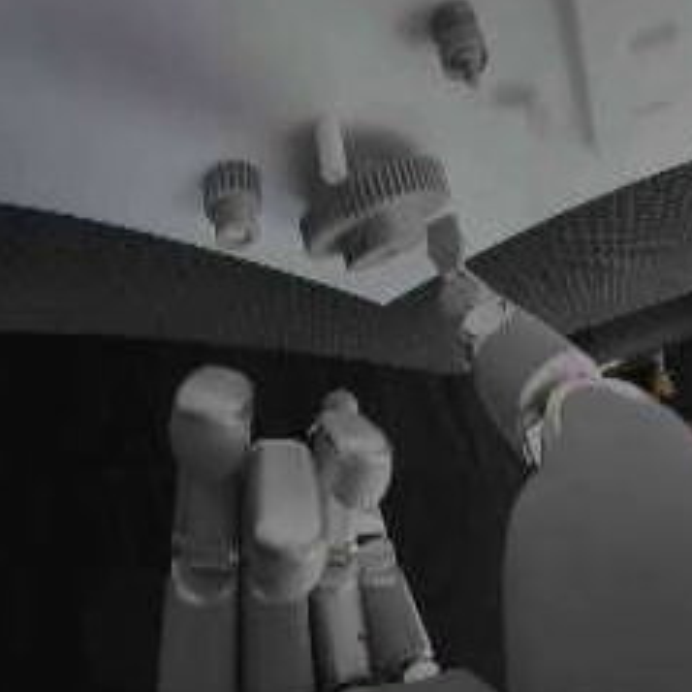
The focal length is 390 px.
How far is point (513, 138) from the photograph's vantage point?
0.151m

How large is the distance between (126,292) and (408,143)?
0.485 feet

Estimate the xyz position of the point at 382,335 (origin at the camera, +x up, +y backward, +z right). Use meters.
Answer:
(0.008, -0.373, 0.034)

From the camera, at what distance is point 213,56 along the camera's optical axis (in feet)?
0.334

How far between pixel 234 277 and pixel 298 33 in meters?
0.129

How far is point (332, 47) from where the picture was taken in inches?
4.24

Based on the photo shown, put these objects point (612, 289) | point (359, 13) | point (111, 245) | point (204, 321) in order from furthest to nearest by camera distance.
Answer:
point (612, 289) → point (204, 321) → point (111, 245) → point (359, 13)

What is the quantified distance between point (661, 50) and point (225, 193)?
0.156 m

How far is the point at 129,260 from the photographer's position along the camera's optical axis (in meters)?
0.171

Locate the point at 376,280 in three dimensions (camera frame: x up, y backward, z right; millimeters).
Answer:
(34, -255, 19)

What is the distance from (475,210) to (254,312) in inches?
5.82

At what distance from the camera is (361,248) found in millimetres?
147

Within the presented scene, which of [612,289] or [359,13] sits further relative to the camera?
[612,289]

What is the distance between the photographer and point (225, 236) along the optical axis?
5.48 inches

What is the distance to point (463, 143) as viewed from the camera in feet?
0.501

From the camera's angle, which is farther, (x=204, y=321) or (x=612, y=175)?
(x=204, y=321)

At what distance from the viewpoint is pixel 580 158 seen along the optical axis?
164 millimetres

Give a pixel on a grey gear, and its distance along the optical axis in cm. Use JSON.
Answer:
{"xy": [379, 207], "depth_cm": 13.3}
